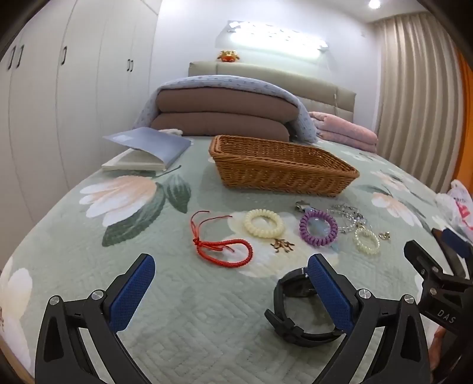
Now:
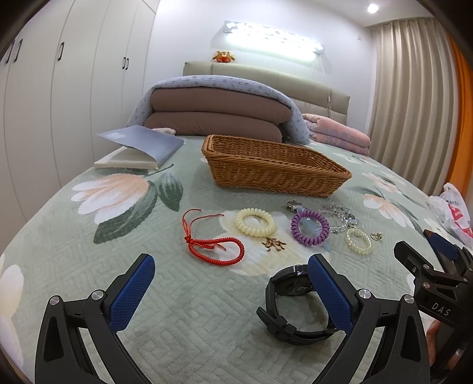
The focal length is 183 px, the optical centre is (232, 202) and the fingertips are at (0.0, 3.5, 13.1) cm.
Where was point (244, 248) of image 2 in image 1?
[252, 249]
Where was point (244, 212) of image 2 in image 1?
[253, 213]
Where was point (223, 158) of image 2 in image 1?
[231, 159]
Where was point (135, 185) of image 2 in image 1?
[143, 187]
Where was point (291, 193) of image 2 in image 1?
[299, 193]
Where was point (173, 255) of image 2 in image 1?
[182, 258]
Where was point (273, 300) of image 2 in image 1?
[281, 301]
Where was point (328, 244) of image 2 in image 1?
[336, 245]
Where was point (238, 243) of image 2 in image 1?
[246, 245]
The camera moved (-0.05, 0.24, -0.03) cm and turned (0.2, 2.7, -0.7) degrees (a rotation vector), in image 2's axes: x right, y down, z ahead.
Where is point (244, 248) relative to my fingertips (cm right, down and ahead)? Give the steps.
Match in image 1: (252, 249)
Lens distortion: small
Corrected for the turn = (252, 249) rotated by (-0.2, -2.7, 0.7) degrees = (243, 250)
Disparity in y = 250 − 248 = 2 px, too small to triangulate
Estimated depth ≈ 17.6 cm
Right of the camera = (x − centre x) × depth ÷ focal length = (244 − 232) × 17.6 ÷ 183 = 1.2 cm
Down from the camera = (y − centre y) × depth ÷ focal length = (248 − 202) × 17.6 ÷ 183 = 4.4 cm
Offset = (right, down, depth) − fingertips = (1.2, 4.4, 17.6) − (0.0, 3.5, 13.1) = (1.2, 0.9, 4.5) cm
If I closed now, would that point be between the fingertips? no
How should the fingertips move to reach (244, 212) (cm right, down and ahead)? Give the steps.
Match in image 1: (253, 213)
Lens distortion: small
Corrected for the turn = (253, 213) rotated by (-0.2, -2.7, 0.7) degrees = (244, 214)
Disparity in y = 214 − 212 = 2 px, too small to triangulate
Estimated depth ≈ 24.4 cm
Right of the camera = (x − centre x) × depth ÷ focal length = (244 − 232) × 24.4 ÷ 183 = 1.6 cm
Down from the camera = (y − centre y) × depth ÷ focal length = (212 − 202) × 24.4 ÷ 183 = 1.3 cm
Offset = (right, down, depth) − fingertips = (1.6, 1.3, 24.4) − (0.0, 3.5, 13.1) = (1.6, -2.2, 11.3) cm
If I closed now, would that point be between the fingertips? no
